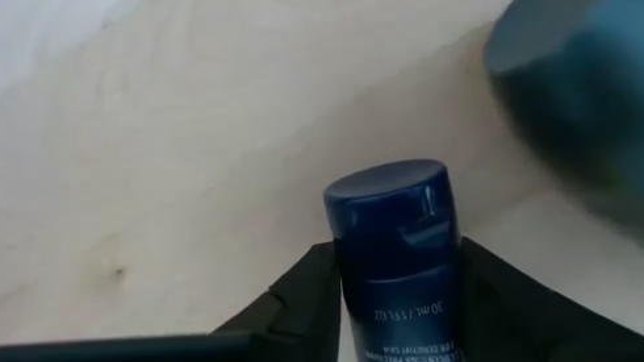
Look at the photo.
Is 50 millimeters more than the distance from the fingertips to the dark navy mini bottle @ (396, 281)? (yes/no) yes
